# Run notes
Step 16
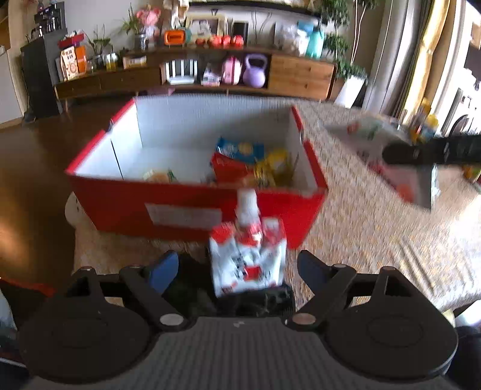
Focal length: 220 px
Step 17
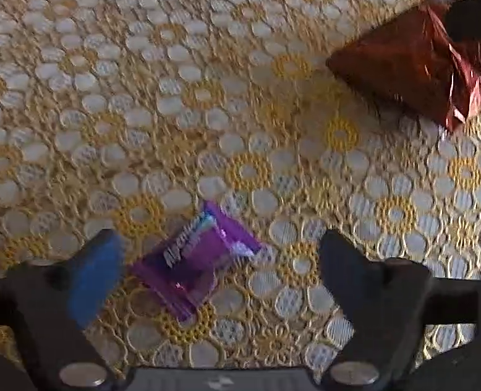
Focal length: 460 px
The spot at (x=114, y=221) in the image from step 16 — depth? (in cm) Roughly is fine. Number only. 25
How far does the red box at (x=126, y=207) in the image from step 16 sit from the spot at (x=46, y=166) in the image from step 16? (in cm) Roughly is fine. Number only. 156
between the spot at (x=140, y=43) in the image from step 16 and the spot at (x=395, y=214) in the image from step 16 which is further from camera spot at (x=140, y=43) in the image from step 16
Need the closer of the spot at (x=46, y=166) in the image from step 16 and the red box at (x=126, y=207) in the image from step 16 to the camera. red box at (x=126, y=207) in the image from step 16
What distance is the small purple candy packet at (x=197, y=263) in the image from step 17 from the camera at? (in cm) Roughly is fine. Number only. 17
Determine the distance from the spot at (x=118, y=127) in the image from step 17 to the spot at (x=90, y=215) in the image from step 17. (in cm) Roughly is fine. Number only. 4
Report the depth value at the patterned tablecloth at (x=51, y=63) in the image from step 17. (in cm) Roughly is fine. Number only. 21
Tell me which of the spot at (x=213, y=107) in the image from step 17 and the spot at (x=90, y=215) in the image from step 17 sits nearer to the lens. spot at (x=90, y=215) in the image from step 17
